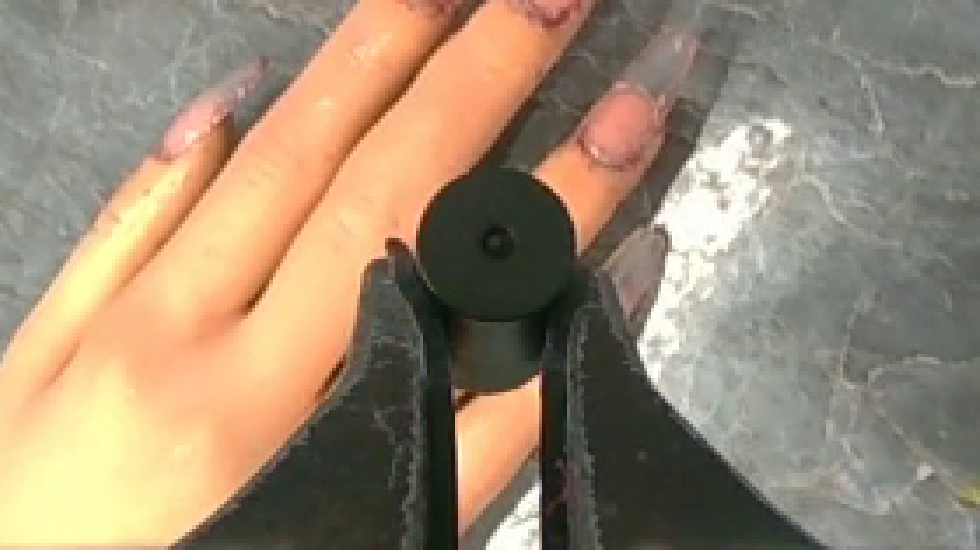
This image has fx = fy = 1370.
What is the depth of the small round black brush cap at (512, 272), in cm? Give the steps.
True span ≈ 1.3 cm
Opposite edges: (436, 296), (576, 253)
Apparent span = √((576 - 436)² + (296 - 253)²) = 146 px
Depth = focal length × true span / apparent span = 1370 × 1.3 / 146 = 12.2 cm
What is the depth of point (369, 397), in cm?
10.6
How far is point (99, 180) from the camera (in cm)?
26.9
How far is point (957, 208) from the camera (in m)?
0.194
